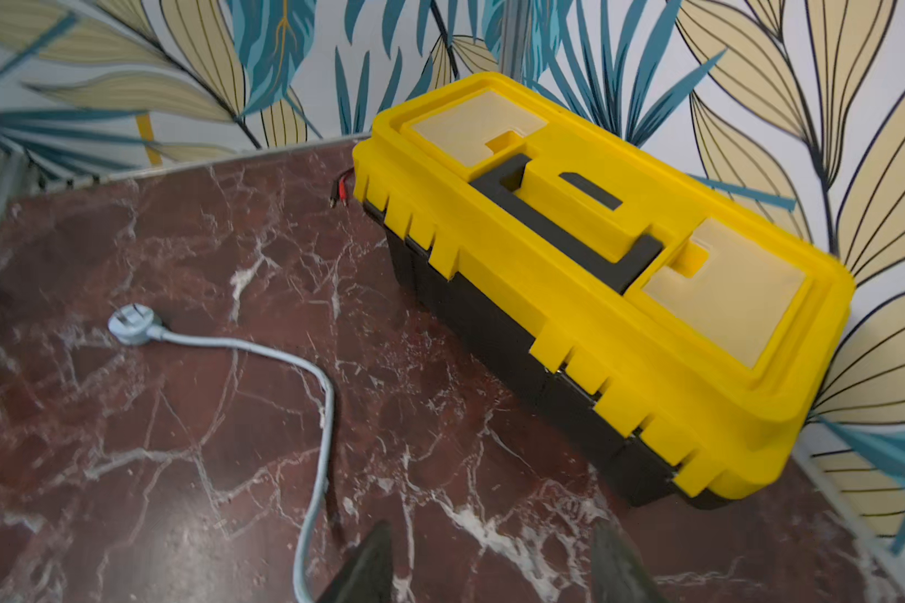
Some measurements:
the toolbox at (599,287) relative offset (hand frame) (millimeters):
right 61, up 11, forward 138
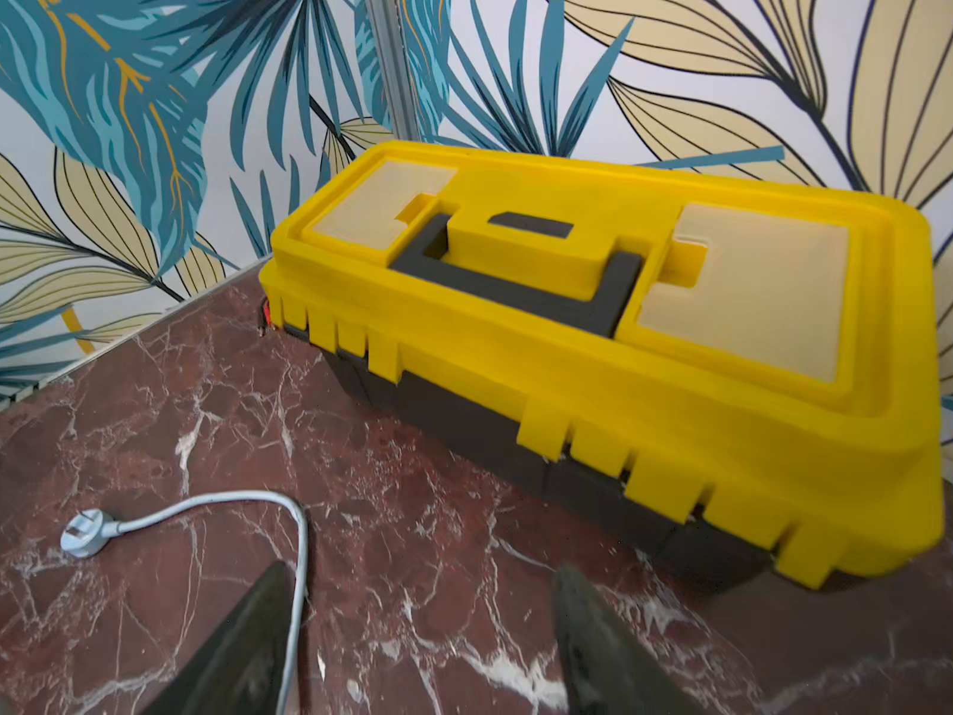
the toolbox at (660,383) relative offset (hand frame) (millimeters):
right 95, up 7, forward 75
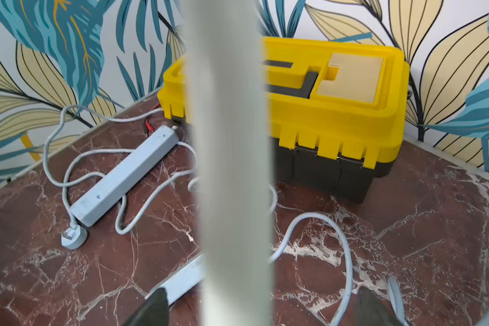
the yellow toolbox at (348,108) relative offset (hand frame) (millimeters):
right 99, up 18, forward 207
